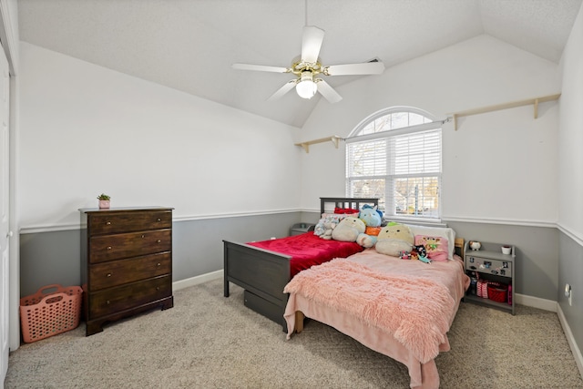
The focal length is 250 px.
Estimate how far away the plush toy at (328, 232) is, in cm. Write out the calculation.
Edges: (331, 222), (325, 239)
True span: about 26.8 cm
Span in the image = sqrt((331 - 325)^2 + (239 - 222)^2) = 18 px
Depth = focal length * true span / span in the image = 250 * 26.8 / 18 = 372.2 cm
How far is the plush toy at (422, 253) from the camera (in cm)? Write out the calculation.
Edges: (414, 245), (430, 263)
True span: about 27.7 cm
Span in the image = sqrt((430 - 414)^2 + (263 - 245)^2) = 24 px
Depth = focal length * true span / span in the image = 250 * 27.7 / 24 = 288.5 cm
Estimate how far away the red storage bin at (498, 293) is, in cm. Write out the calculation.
Edges: (487, 292), (507, 292)
True span: about 22.8 cm
Span in the image = 507 - 487 = 20 px
Depth = focal length * true span / span in the image = 250 * 22.8 / 20 = 285.0 cm
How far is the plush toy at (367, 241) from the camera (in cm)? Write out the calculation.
Edges: (356, 239), (375, 243)
True span: about 26.3 cm
Span in the image = sqrt((375 - 356)^2 + (243 - 239)^2) = 19 px
Depth = focal length * true span / span in the image = 250 * 26.3 / 19 = 346.1 cm
